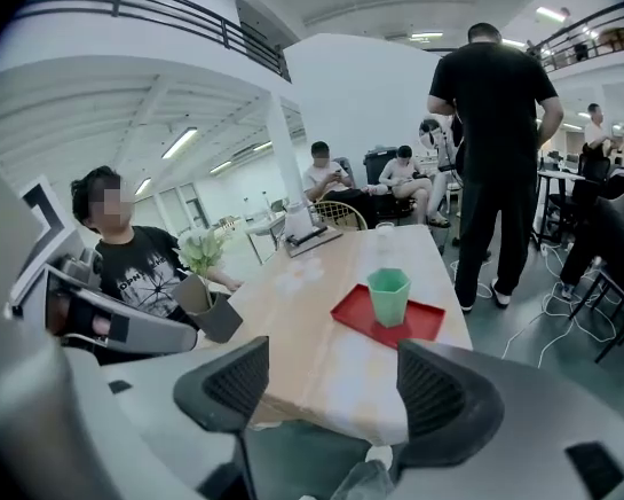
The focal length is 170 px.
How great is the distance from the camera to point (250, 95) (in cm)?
229.0

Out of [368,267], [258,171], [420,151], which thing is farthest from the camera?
[258,171]

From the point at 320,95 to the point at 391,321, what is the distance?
3700 millimetres

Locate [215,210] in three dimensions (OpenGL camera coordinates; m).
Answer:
(-3.293, 1.331, -5.523)

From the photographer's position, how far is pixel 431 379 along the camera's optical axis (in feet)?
0.156

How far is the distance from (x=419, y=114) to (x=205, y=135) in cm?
434.2

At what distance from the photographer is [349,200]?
1.577 m

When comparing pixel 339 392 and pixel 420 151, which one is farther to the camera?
pixel 420 151

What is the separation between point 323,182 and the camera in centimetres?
181.3

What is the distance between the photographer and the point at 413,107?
2.226 metres

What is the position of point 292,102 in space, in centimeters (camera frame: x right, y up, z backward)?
(-43.4, 278.1, -271.0)

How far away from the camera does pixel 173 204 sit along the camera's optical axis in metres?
4.835

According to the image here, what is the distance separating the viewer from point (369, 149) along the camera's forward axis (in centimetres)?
271.1

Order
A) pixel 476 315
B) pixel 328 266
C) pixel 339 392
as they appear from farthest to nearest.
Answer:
pixel 476 315
pixel 328 266
pixel 339 392

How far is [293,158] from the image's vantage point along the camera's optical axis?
2474 mm

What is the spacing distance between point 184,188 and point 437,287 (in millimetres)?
6900

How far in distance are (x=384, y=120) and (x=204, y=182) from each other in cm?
557.7

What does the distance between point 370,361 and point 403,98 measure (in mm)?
3761

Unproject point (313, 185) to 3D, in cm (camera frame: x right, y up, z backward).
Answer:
(0.5, 74.1, -191.3)

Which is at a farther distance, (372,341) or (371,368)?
(372,341)

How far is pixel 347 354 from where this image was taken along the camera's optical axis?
0.847 ft

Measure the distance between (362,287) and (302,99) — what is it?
3709 mm

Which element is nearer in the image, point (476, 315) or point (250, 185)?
point (476, 315)
